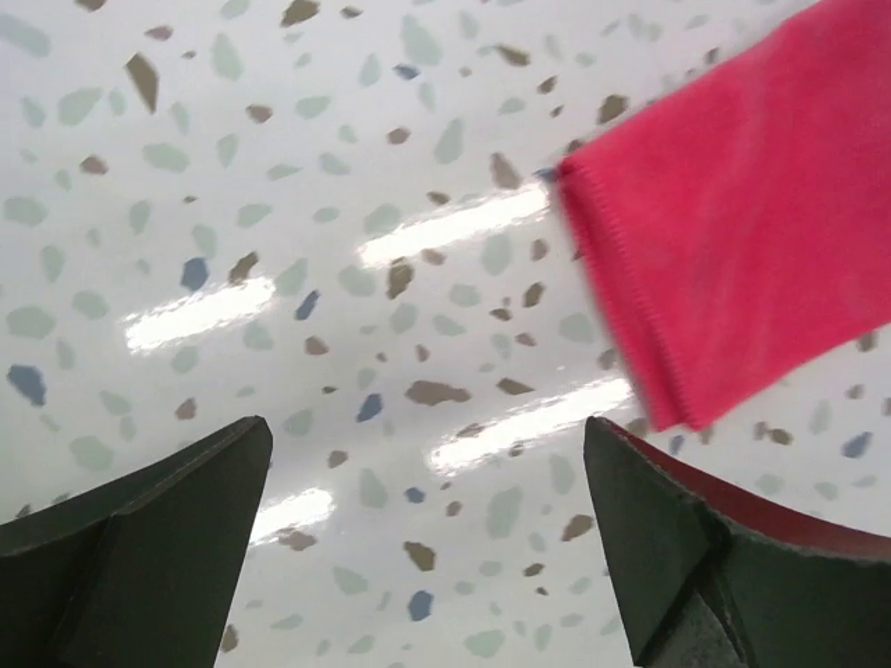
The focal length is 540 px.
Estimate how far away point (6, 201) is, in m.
0.242
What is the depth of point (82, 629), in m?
0.072
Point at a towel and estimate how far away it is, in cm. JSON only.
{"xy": [728, 215], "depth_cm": 26.6}
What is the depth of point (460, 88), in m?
0.266
